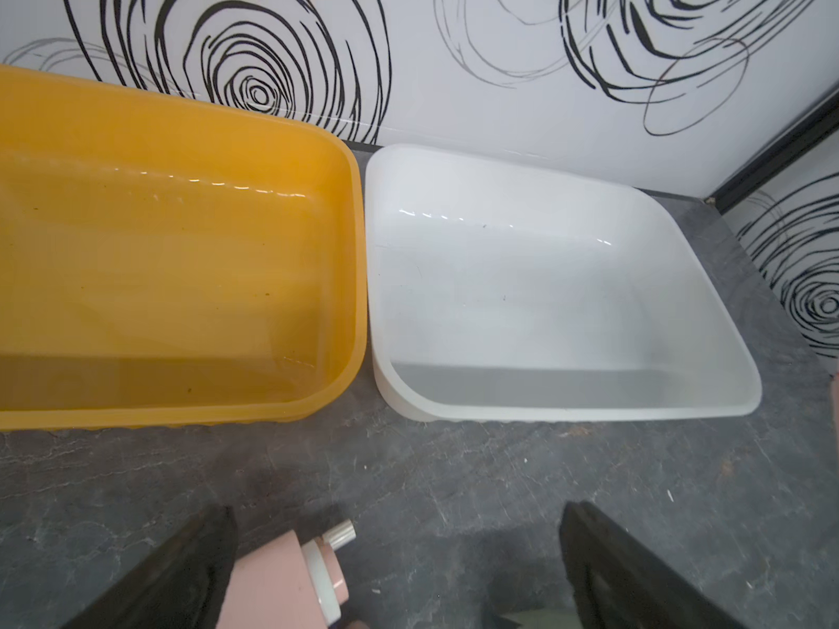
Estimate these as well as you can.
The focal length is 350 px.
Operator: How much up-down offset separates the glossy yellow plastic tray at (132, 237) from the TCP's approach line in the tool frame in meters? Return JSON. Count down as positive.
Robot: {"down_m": -0.011}
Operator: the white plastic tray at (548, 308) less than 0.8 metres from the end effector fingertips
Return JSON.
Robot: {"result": true}
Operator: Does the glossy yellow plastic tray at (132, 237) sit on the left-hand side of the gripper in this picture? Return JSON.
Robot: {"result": true}
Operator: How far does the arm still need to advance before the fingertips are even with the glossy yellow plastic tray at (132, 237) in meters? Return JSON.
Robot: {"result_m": 0.231}
